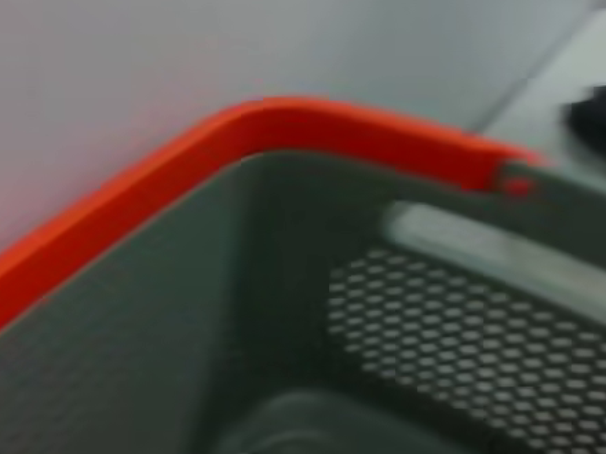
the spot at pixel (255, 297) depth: 42.9 centimeters
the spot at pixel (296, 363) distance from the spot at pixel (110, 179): 16.3 centimeters
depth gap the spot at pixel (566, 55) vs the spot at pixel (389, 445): 33.3 centimeters
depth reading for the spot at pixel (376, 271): 40.4 centimeters
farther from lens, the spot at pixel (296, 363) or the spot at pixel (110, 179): The spot at pixel (296, 363)
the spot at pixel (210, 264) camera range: 39.6 centimeters
